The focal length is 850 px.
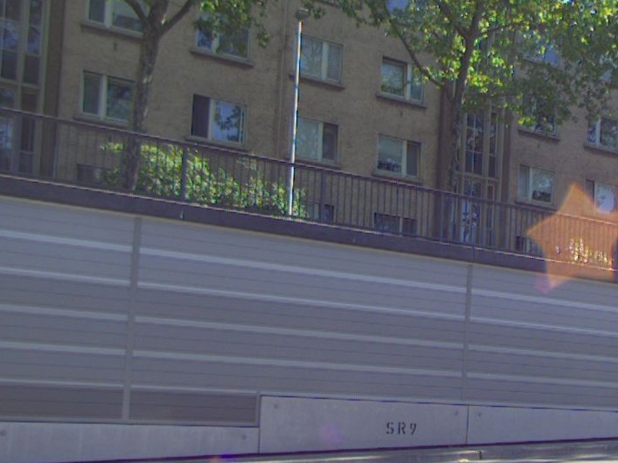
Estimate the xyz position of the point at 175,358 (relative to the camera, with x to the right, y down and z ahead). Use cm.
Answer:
(-205, 193, 1364)

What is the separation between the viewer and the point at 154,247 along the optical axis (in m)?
13.8

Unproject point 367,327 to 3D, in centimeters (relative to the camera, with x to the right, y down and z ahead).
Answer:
(105, 162, 1496)

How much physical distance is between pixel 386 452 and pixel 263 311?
3.04 m

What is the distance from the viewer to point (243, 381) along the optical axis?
13999mm

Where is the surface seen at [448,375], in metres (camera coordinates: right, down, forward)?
(2.56, 2.53, 15.42)

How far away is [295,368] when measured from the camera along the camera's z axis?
46.9 ft

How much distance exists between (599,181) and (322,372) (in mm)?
24279

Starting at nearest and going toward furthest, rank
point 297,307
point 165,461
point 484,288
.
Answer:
point 165,461, point 297,307, point 484,288

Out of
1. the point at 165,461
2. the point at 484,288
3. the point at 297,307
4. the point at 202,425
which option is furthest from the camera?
the point at 484,288

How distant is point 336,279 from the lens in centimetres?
1484

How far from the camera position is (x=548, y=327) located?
53.9 ft

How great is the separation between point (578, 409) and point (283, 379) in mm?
6280

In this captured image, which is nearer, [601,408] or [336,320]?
[336,320]

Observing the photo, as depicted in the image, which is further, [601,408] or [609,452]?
[601,408]

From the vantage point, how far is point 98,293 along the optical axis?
13.3 m

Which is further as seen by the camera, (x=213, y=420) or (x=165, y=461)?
(x=213, y=420)

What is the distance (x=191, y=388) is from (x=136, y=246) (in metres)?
2.25

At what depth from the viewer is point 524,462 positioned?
41.7ft

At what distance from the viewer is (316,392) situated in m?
14.6

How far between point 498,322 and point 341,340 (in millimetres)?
3369

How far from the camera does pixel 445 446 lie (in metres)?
14.5

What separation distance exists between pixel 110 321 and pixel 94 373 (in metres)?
0.79
